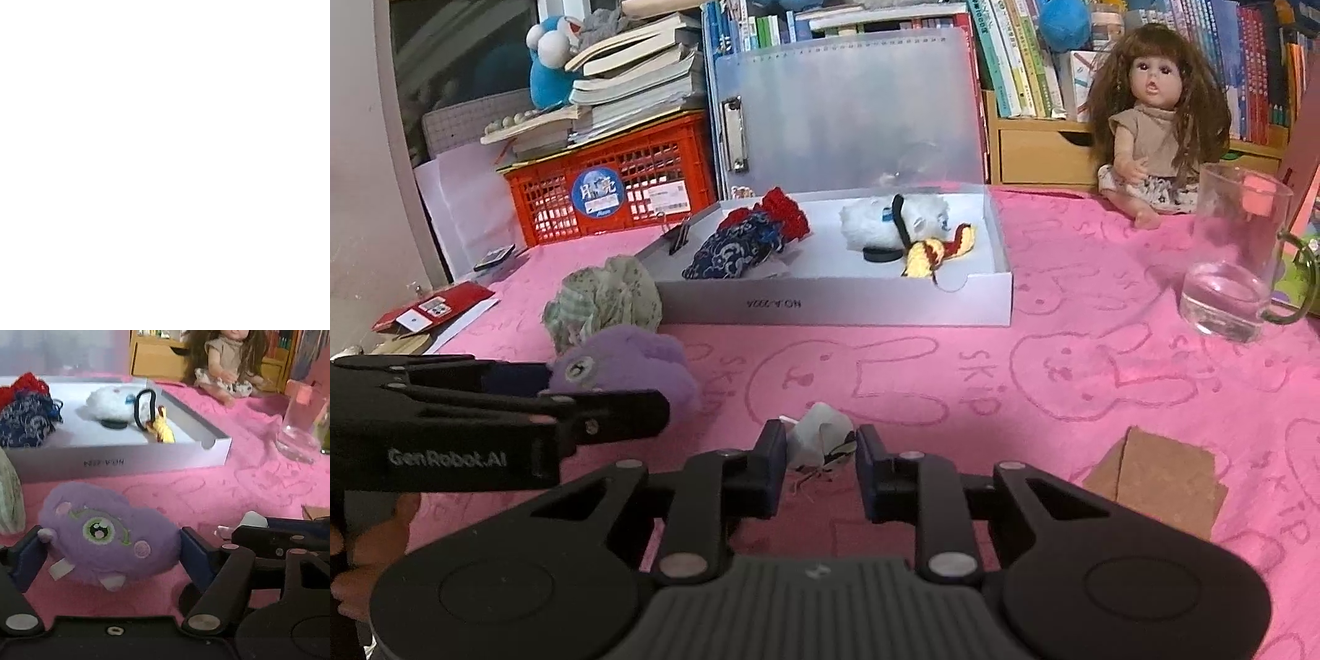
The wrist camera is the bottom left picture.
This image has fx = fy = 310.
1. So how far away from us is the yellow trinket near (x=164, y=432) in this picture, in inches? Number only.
13.3
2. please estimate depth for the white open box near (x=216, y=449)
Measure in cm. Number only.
32.7
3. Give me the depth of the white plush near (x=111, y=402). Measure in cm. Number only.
35.4
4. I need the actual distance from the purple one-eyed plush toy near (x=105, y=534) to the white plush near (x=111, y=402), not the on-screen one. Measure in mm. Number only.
255
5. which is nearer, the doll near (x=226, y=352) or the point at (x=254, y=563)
point at (x=254, y=563)
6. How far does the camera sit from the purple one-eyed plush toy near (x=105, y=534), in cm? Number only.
13.6
